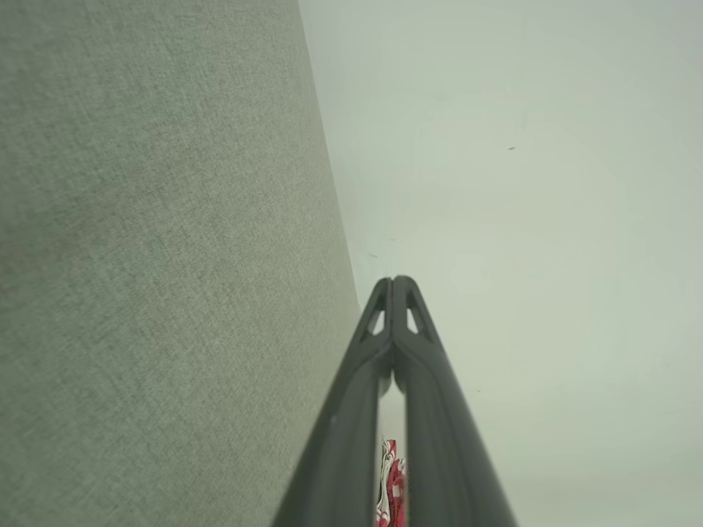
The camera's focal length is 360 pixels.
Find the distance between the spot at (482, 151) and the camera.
About 18.7 inches from the camera.
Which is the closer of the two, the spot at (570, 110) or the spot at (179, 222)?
The spot at (179, 222) sits closer.
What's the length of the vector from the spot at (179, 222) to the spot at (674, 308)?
approx 26.8 inches
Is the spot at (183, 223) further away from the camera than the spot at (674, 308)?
no
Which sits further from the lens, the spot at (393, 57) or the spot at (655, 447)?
Looks like the spot at (655, 447).
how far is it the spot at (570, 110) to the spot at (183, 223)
Straight line: 18.4 inches.
